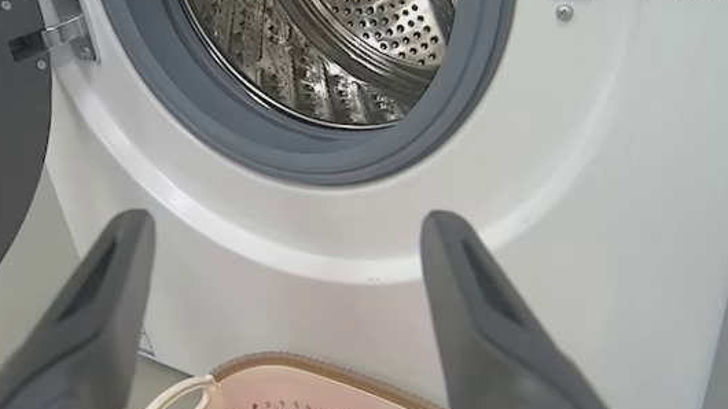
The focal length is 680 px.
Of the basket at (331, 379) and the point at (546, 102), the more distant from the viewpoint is the basket at (331, 379).
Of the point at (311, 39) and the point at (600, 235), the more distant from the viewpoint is the point at (311, 39).
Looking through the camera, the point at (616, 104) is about thirty-six centimetres away.
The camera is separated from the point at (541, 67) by thirty-eight centimetres.
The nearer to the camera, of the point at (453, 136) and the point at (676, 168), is the point at (676, 168).
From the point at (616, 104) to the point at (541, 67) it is five centimetres.
